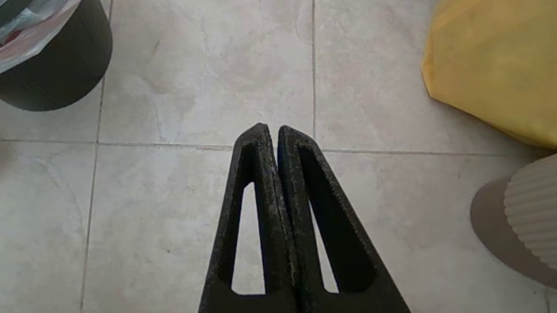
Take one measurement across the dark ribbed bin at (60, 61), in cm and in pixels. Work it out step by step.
Physical span ≈ 16.9 cm
Edge pixels: (5, 101), (109, 27)
Apparent span = √((109 − 5)² + (101 − 27)²) = 128 px
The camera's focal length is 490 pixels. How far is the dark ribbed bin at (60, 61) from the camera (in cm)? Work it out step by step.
Distance = focal length × physical span / apparent span = 490 × 16.9 / 128 = 64.7 cm
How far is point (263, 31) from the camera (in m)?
0.725
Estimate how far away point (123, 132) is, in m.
0.700
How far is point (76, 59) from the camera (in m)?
0.611
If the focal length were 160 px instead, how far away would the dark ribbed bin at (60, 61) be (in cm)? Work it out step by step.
Distance = focal length × physical span / apparent span = 160 × 16.9 / 128 = 21.1 cm
